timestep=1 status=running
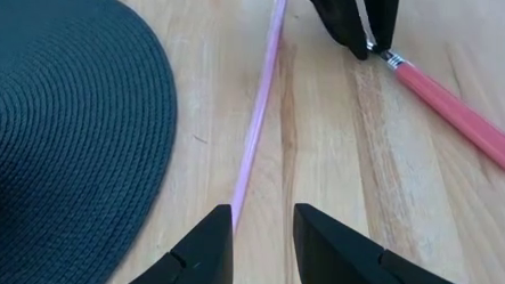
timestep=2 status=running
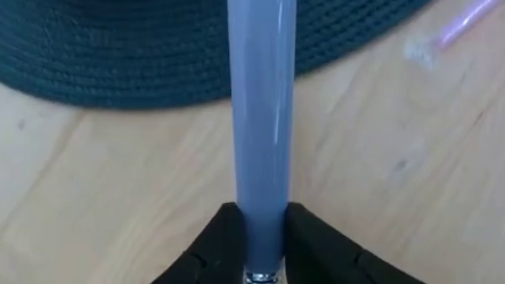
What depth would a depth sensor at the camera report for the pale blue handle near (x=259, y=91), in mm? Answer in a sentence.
Relative to the camera, the pale blue handle near (x=259, y=91) sits at a depth of 87 millimetres.

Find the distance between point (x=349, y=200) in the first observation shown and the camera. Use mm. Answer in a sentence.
Point (x=349, y=200) in the first observation shown is at a depth of 223 millimetres.

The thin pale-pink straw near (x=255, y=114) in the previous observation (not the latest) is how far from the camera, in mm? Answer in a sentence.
The thin pale-pink straw near (x=255, y=114) in the previous observation (not the latest) is at a depth of 261 millimetres.

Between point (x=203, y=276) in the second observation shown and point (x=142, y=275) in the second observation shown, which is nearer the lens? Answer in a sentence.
From the camera's viewpoint, the closer of point (x=142, y=275) in the second observation shown and point (x=203, y=276) in the second observation shown is point (x=203, y=276) in the second observation shown.

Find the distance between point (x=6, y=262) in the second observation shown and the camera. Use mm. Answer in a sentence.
The picture puts point (x=6, y=262) in the second observation shown at a depth of 154 millimetres.

